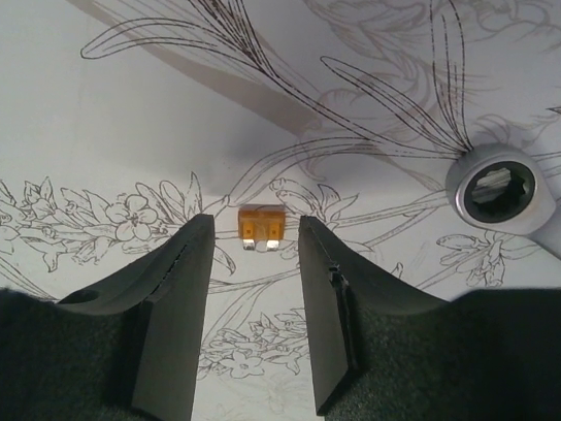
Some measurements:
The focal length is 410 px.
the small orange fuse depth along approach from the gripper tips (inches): 0.3
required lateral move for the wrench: right
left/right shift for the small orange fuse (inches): 0.2 right
